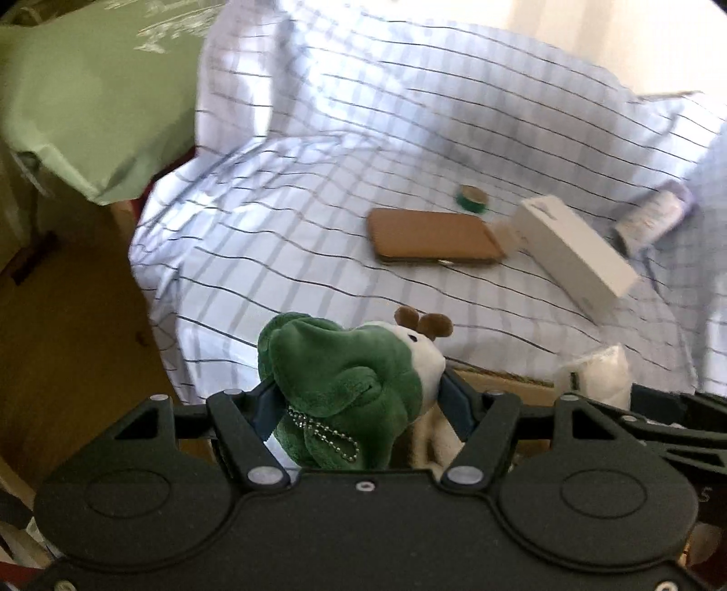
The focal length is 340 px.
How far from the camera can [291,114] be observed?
44.2 cm

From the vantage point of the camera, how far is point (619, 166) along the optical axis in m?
0.431

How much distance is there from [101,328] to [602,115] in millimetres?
1367

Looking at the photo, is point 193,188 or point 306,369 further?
point 193,188

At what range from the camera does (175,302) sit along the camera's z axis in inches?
12.02

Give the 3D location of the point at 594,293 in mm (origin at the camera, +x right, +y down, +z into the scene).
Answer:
(259, -3, 326)

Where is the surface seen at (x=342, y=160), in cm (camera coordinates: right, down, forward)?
(-3.5, -19.0, 44.8)

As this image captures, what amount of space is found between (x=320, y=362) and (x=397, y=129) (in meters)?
0.488

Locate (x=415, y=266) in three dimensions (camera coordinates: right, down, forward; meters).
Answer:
(0.049, -0.031, 0.344)

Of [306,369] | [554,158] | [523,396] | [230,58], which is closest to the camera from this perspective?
[306,369]

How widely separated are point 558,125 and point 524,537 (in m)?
0.584

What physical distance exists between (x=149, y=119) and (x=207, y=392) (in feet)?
0.863

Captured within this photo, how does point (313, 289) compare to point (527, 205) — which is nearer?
point (313, 289)

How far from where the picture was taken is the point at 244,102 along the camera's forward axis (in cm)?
33.5

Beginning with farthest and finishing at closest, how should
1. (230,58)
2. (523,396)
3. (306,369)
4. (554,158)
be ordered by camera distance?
(554,158) > (230,58) > (523,396) > (306,369)

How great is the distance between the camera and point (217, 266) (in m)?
0.310

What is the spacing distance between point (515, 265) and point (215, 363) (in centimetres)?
34.1

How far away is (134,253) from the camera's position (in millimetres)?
343

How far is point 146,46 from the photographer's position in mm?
221

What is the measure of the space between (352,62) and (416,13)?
0.509ft

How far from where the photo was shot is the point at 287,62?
1.352 feet

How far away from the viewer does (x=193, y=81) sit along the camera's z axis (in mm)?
261
